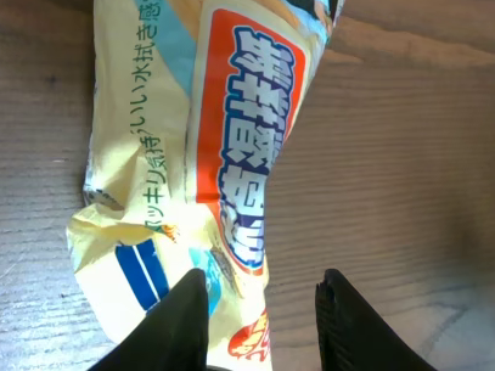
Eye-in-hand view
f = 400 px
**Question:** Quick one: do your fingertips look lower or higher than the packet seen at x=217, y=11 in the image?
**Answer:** lower

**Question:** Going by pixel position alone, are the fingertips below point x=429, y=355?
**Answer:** no

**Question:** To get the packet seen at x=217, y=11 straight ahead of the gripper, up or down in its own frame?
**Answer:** up

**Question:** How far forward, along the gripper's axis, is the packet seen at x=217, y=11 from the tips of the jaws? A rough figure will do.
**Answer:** 7 centimetres

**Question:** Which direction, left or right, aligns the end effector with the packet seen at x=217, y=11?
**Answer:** left

